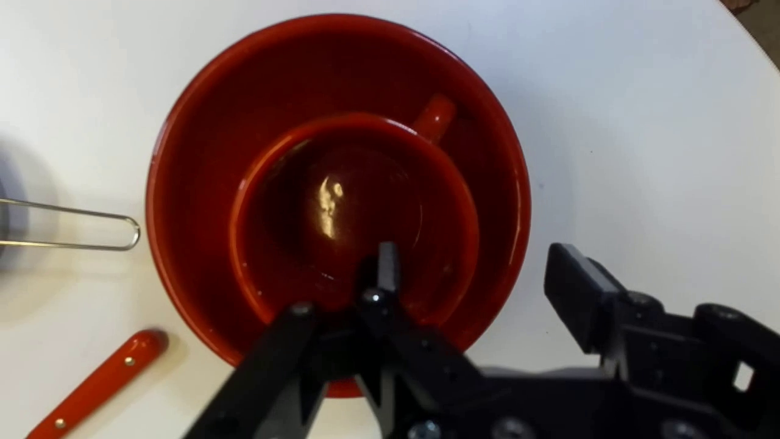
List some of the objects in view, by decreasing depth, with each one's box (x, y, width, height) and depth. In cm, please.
red mug: [229, 95, 250, 231], 22.8 cm
red bowl: [146, 15, 385, 350], 20.0 cm

